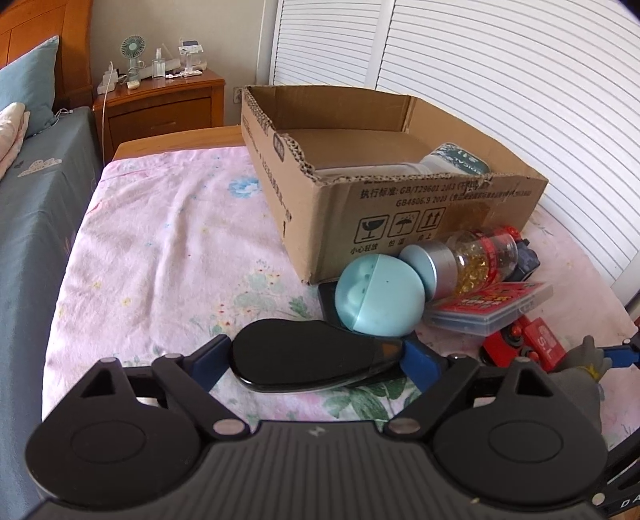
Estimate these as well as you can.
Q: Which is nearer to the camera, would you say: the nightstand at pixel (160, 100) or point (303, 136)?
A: Point (303, 136) is in front.
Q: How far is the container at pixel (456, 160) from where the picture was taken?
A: Depth: 9.3 inches.
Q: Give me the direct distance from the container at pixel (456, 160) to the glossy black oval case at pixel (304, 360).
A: ~8.6 inches
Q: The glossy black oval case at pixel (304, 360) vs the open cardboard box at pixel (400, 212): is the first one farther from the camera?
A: No
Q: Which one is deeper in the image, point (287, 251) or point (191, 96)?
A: Point (191, 96) is further.
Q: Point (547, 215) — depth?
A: Roughly 12.5 inches.
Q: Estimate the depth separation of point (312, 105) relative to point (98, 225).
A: I'd say 5.1 inches.
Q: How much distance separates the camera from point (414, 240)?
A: 7.8 inches from the camera.
